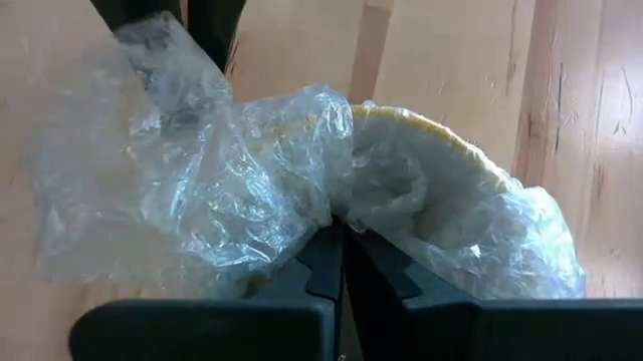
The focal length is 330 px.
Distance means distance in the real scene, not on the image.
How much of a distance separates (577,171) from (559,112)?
1.27 inches

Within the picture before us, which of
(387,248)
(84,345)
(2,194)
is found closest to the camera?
(84,345)

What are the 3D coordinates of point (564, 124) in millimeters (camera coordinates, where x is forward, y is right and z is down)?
(168, 127, -30)

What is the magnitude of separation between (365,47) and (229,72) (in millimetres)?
66

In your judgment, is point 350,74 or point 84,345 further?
point 350,74

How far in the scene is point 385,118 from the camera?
10.3 cm

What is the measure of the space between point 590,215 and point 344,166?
0.15 metres

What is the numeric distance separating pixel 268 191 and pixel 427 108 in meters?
0.10

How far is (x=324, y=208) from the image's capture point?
109mm

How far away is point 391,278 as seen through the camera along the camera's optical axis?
0.214ft

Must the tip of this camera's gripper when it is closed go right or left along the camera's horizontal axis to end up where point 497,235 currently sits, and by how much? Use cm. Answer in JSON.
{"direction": "right", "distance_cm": 4.2}

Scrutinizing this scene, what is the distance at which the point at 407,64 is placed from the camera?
0.525ft

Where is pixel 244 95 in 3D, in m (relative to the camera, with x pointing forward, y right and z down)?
(0.151, -0.036, -0.040)

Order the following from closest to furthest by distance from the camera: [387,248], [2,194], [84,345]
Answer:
[84,345] < [387,248] < [2,194]

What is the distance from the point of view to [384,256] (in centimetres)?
7.6

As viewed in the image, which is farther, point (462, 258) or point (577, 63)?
point (577, 63)

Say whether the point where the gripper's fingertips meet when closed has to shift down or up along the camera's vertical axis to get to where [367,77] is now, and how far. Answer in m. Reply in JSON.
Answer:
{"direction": "up", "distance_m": 0.069}

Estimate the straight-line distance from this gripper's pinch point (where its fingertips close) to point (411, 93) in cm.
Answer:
8.6

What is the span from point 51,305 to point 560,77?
266 millimetres

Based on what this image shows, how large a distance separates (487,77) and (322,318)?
0.554 ft

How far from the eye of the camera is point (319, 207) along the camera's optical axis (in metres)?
0.11

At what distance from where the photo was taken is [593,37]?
172 mm

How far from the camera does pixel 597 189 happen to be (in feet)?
0.55

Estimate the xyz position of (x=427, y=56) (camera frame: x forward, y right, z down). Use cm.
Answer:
(16.1, 5.3, -6.2)

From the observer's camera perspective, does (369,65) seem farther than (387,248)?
Yes

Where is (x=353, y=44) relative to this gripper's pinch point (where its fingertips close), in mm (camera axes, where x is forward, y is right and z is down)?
(49, 5, -85)

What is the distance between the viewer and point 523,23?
168 mm
